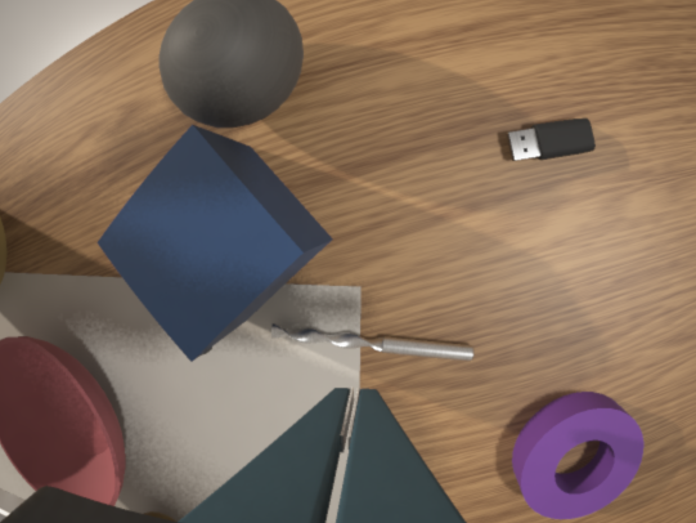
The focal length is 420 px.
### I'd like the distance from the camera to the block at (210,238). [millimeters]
130 mm

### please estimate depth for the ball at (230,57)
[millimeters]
125 mm

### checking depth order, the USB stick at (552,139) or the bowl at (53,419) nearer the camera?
the USB stick

